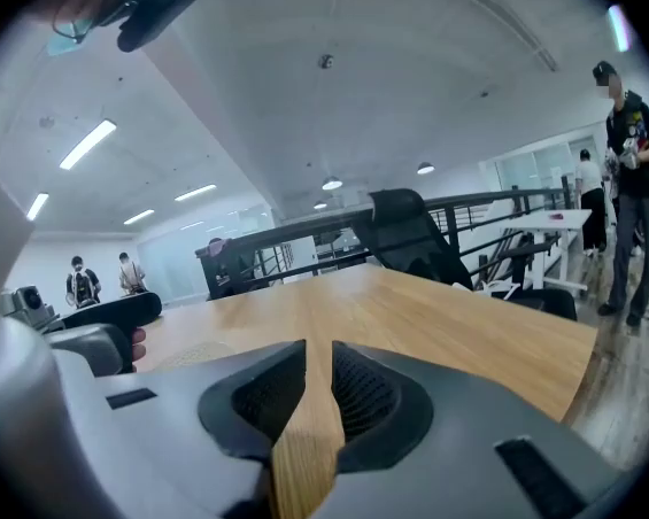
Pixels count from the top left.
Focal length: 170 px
[INFO] the surface at (170, 249) depth: 4.62 metres
[INFO] the surface at (160, 238) depth: 4.50 metres
[INFO] the surface at (245, 226) depth: 5.07 metres
[INFO] the surface at (350, 102) depth: 2.61 metres
[INFO] the surface at (319, 311) depth: 0.40 metres
[INFO] the surface at (389, 311) depth: 0.33 metres
